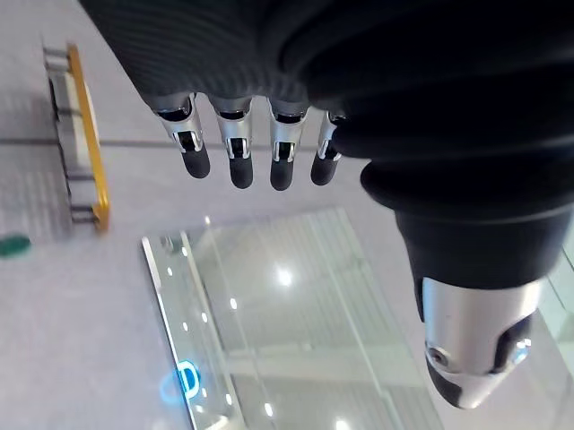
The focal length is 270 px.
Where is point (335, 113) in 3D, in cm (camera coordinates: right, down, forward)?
(1.0, -2.7, 6.6)

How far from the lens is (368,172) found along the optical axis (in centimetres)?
7.2

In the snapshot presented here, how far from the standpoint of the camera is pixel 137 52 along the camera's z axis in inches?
2.70

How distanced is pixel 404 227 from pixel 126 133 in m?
0.667

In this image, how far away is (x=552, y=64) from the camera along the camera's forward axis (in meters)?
0.039

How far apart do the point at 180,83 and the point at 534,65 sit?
0.083 m

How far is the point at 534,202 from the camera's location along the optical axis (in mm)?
44

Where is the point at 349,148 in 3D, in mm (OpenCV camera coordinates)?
(14, -19, 67)

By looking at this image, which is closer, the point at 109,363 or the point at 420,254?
the point at 420,254

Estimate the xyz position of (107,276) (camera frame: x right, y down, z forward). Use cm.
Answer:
(-30.6, 8.7, 44.1)

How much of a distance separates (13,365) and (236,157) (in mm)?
428

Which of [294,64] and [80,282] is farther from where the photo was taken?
[80,282]

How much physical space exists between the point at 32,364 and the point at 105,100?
51.3 centimetres

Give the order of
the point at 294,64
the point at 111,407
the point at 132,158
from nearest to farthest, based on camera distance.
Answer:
the point at 294,64, the point at 111,407, the point at 132,158

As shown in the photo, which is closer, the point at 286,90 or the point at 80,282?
the point at 286,90

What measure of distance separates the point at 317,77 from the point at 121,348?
0.490 m

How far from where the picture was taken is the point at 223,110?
0.144m

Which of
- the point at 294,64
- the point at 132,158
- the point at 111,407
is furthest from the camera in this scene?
the point at 132,158

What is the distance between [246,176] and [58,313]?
1.298ft

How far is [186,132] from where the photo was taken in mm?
135

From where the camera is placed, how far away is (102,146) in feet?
1.763

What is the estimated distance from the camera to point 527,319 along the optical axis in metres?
0.063

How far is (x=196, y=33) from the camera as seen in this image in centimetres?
6.1
